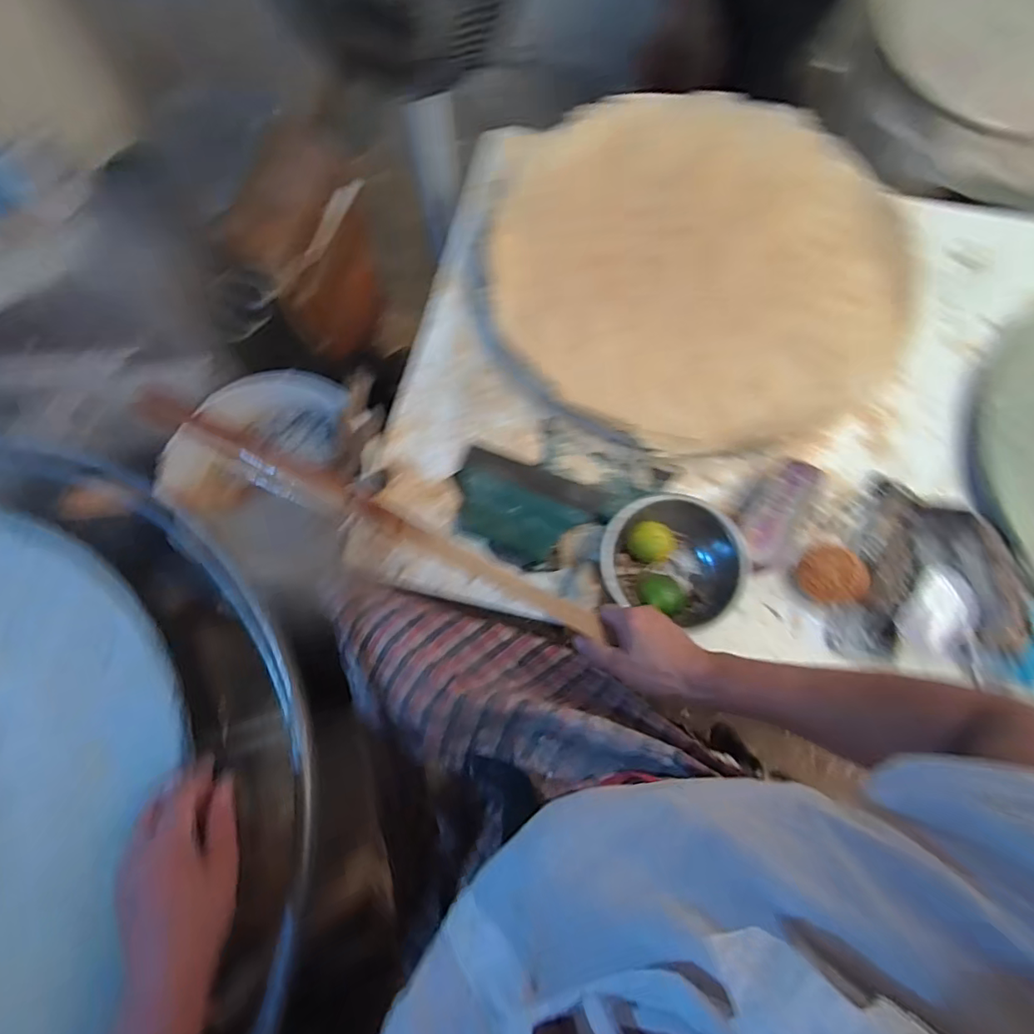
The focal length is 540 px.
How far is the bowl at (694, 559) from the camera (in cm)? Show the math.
Edge pixels: (598, 564), (749, 564)
Actual size ~ 18.5 cm
Size in pixels = 749 - 598 = 151 px
Depth = focal length * actual size / size in pixels = 540 * 18.5 / 151 = 66.2 cm
